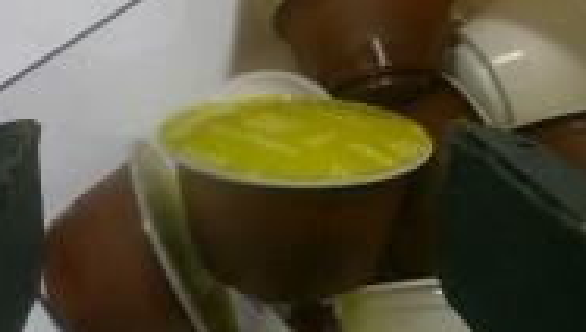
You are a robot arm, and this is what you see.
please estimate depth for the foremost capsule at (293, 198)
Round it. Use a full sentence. By my estimate, the foremost capsule at (293, 198) is 5 inches from the camera.
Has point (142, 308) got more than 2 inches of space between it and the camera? yes
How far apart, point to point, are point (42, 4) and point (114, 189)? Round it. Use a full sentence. A string stretched from point (42, 4) to point (114, 189) would measure 11 inches.
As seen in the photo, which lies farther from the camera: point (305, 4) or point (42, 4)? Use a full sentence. Of point (305, 4) and point (42, 4), the one sitting further away is point (42, 4).
